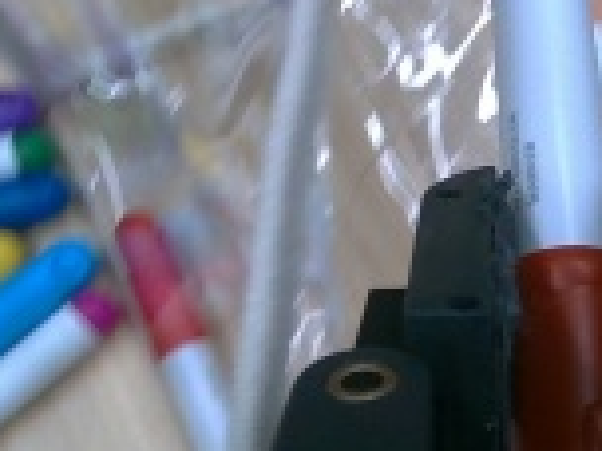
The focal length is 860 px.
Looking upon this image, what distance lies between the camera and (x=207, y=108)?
1.003ft

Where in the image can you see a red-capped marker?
[544,100]

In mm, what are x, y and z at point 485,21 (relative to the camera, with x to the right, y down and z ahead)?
(67, -75, 307)

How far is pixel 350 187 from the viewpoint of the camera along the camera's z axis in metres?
0.29

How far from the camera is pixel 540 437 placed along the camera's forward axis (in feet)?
0.28

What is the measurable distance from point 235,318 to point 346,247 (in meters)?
0.04

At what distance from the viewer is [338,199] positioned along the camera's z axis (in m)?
0.29

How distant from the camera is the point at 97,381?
0.28 metres

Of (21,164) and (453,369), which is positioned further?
(21,164)

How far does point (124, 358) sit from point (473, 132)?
5.25 inches

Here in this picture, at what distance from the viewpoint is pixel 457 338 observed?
0.07 meters

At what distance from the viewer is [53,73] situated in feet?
1.00

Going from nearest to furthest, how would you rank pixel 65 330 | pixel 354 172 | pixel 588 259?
pixel 588 259, pixel 65 330, pixel 354 172

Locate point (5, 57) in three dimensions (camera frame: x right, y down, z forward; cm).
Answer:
(-8.5, -5.1, 28.0)

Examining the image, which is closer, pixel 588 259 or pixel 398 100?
pixel 588 259

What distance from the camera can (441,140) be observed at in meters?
0.30

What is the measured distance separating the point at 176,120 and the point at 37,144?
0.04m

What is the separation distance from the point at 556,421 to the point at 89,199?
0.23m
